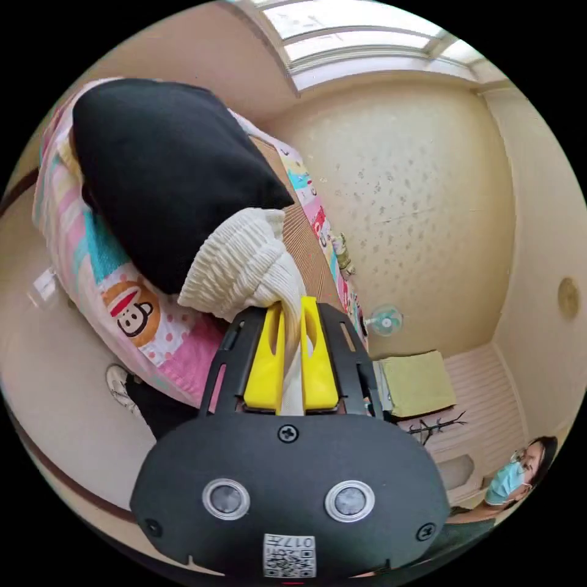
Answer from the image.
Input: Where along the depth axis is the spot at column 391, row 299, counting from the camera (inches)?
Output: 82 inches
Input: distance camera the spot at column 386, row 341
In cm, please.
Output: 250 centimeters
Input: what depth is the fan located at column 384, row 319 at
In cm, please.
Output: 192 centimeters
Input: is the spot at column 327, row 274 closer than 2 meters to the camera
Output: yep
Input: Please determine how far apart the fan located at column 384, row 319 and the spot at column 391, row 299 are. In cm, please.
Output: 35 centimeters
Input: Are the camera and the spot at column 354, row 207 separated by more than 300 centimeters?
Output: nope
